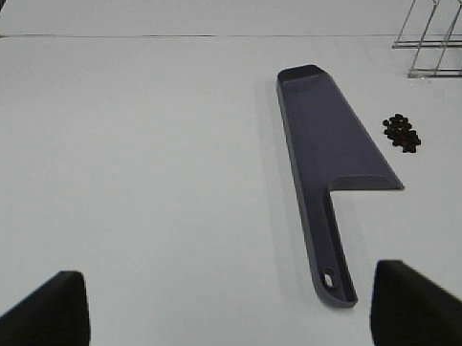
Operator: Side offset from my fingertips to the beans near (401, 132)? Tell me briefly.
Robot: From here, 19.1cm right.
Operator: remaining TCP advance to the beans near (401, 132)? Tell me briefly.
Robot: The beans near (401, 132): 37.8cm.
